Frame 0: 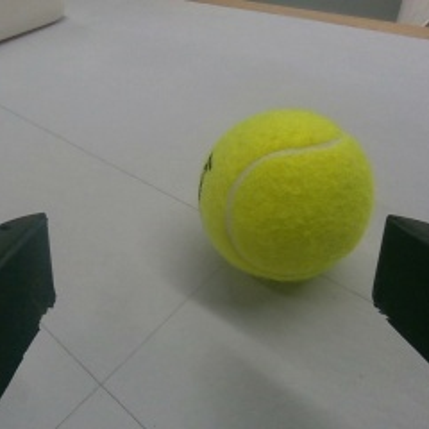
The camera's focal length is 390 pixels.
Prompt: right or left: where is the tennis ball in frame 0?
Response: right

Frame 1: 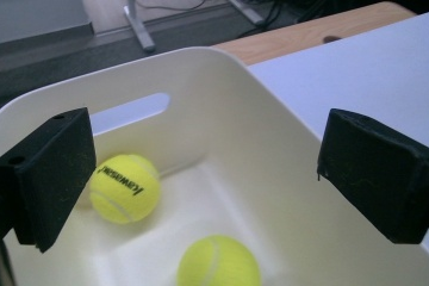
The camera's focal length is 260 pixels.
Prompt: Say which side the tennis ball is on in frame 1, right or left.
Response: left

